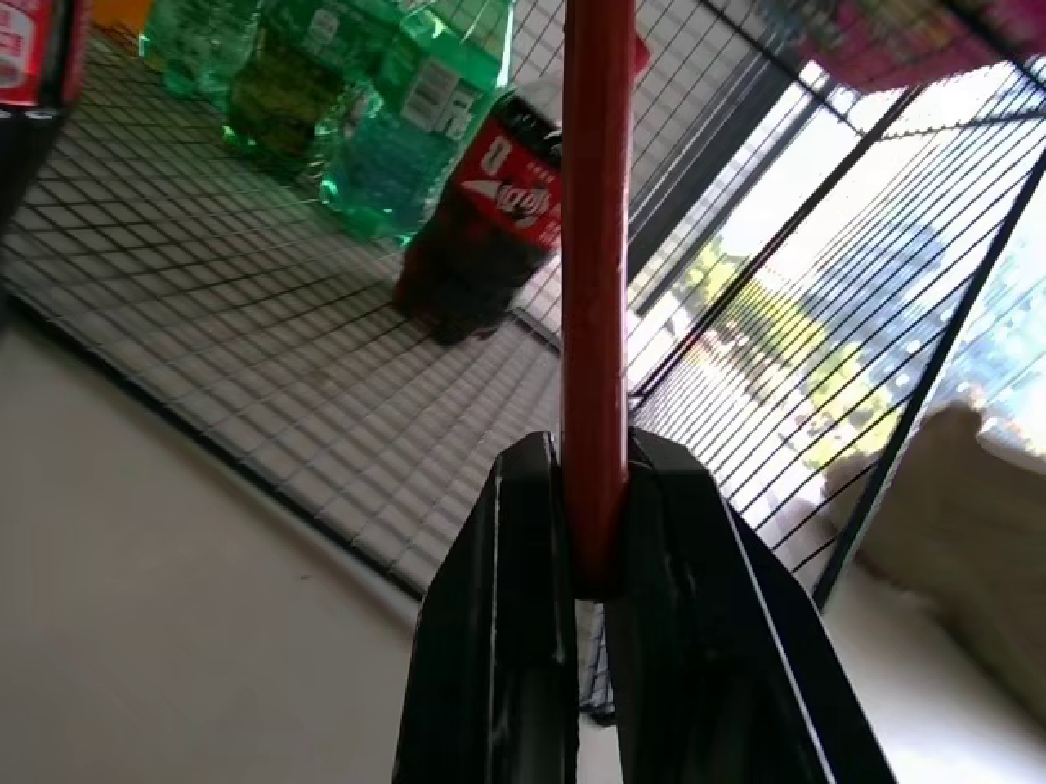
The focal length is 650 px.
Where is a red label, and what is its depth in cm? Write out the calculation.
Pixel: (510, 183)
Endpoints: (492, 219), (541, 160)
Size in the image = sqrt((541 - 492)^2 + (219 - 160)^2) = 77 px
Actual size: about 3.2 cm
Depth = focal length * actual size / size in the image = 650 * 3.2 / 77 = 27.0 cm
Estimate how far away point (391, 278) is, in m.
0.346
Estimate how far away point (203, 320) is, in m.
0.214
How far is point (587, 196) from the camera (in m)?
0.071
